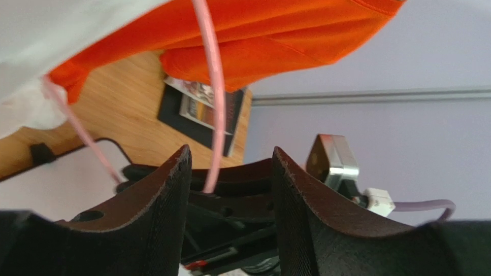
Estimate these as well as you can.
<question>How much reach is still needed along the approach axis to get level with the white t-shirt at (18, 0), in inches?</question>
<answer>3.0 inches</answer>
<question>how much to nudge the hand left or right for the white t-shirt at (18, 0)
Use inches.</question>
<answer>4.6 inches to the left</answer>
